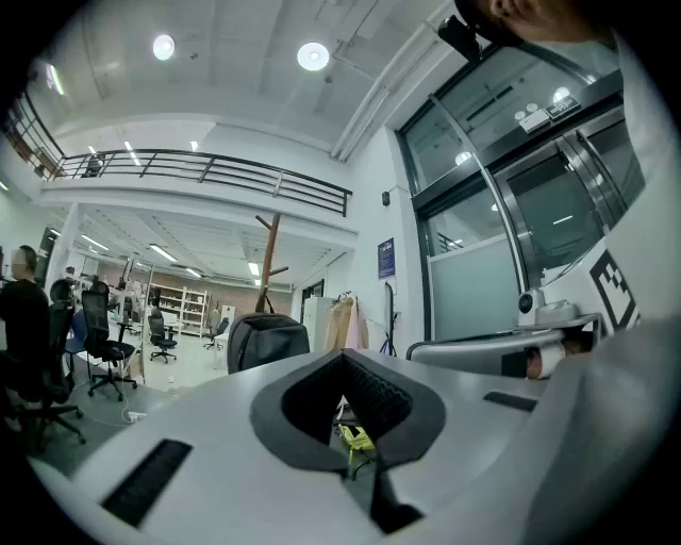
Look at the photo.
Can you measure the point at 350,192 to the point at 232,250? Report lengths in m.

3.07 m

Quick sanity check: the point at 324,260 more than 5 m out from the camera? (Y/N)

N

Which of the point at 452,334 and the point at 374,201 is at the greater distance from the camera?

The point at 374,201

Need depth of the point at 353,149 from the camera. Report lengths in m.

3.18 m

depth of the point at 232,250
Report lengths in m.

3.46 m

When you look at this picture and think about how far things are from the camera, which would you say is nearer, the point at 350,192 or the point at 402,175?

The point at 402,175

